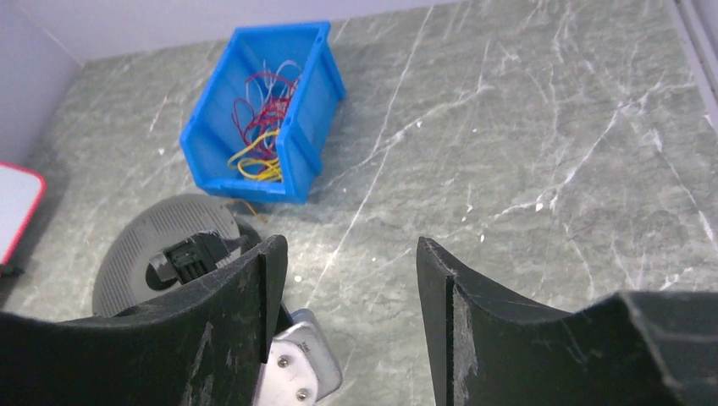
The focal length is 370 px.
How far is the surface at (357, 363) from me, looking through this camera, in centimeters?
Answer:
Its depth is about 39.6 centimeters.
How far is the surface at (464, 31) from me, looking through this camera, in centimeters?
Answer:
Its depth is about 58.1 centimeters.
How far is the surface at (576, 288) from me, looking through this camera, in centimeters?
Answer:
Its depth is about 37.6 centimeters.
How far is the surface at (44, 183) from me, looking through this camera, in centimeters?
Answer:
Its depth is about 61.4 centimeters.
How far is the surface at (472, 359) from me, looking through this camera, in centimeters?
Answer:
Its depth is about 7.1 centimeters.
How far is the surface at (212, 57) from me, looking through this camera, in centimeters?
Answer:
Its depth is about 71.4 centimeters.
